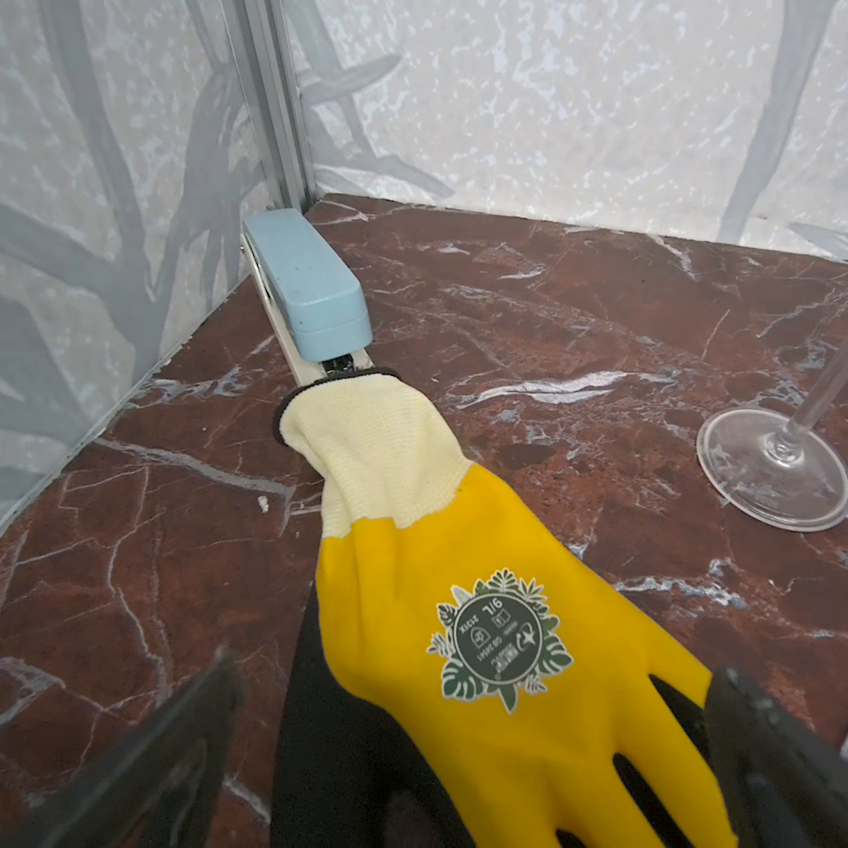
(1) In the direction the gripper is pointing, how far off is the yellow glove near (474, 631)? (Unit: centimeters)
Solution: 4.3 cm
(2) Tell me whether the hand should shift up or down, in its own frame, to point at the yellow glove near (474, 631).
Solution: down
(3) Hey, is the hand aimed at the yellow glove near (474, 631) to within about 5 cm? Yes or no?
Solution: yes
